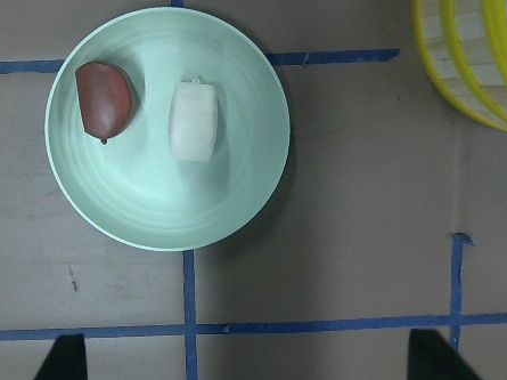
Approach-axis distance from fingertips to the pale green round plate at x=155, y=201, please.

approx. 30.0cm

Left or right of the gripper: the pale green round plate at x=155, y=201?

left

